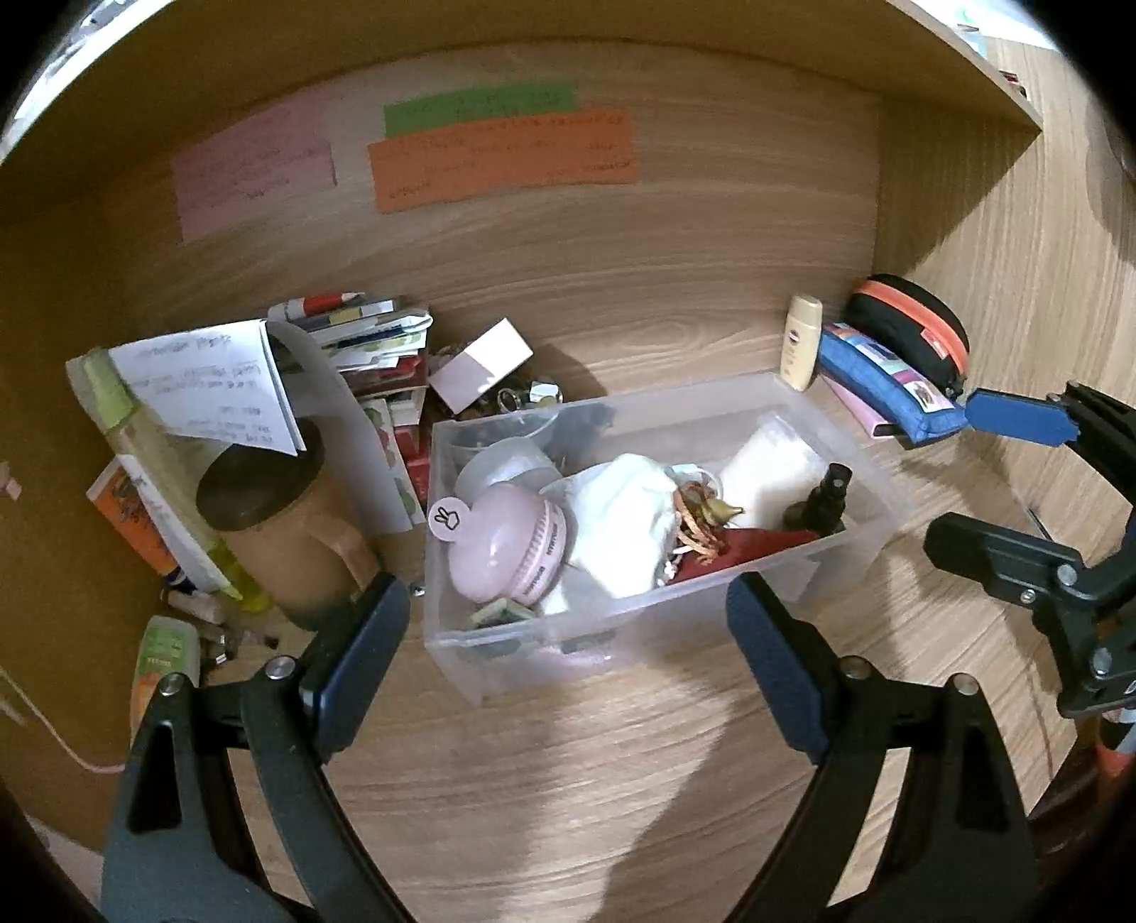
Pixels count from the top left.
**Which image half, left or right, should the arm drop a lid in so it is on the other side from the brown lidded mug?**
right

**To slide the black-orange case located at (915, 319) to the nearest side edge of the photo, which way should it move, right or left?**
right

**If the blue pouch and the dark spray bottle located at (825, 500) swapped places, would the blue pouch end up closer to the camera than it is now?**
yes

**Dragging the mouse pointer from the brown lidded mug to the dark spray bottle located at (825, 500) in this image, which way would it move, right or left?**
right

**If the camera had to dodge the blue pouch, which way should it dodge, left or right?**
left

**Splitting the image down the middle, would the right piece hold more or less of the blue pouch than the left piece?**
more

